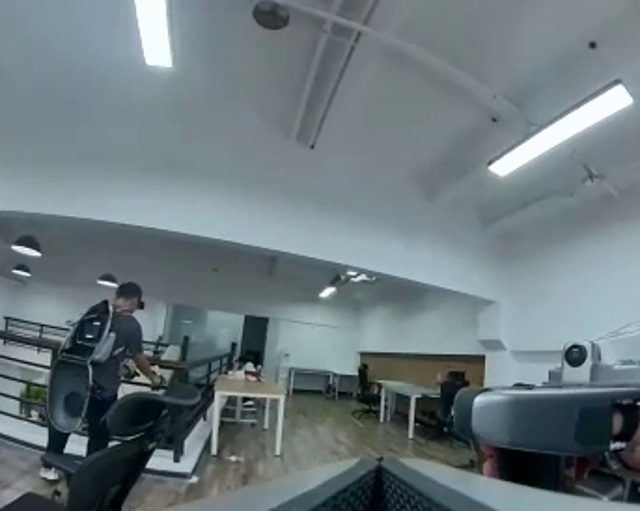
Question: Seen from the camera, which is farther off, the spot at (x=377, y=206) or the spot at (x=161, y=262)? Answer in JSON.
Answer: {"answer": "spot at (x=161, y=262)"}

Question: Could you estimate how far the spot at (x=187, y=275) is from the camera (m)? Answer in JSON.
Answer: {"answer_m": 5.86}

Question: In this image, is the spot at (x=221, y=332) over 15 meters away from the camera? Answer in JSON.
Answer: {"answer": false}

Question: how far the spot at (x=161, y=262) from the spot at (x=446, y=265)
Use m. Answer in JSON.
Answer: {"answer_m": 5.57}

